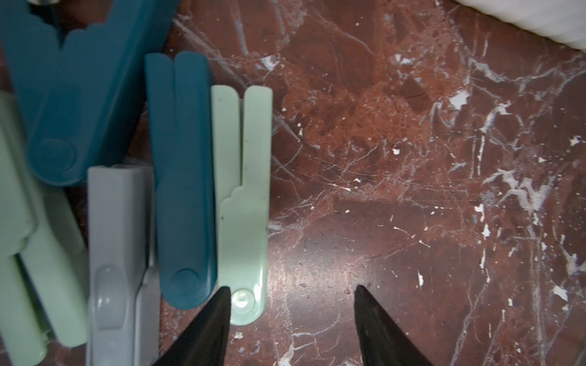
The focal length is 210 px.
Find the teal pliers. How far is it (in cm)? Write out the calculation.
Position in the image: (180, 177)
Opposite edges: (177, 54), (190, 308)
Span in the image = √((190 - 177)² + (308 - 54)²) = 254 px
Real span ≈ 14.1 cm
Depth = focal length · real span / span in the image = 210 · 14.1 / 254 = 11.7 cm
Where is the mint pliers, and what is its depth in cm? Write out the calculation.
Position in the image: (242, 195)
Opposite edges: (242, 99), (242, 325)
Span in the image = 325 - 99 = 226 px
Real span ≈ 13.7 cm
Depth = focal length · real span / span in the image = 210 · 13.7 / 226 = 12.7 cm
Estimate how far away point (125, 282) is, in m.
0.111
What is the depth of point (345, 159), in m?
0.167
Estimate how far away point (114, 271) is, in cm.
10.9
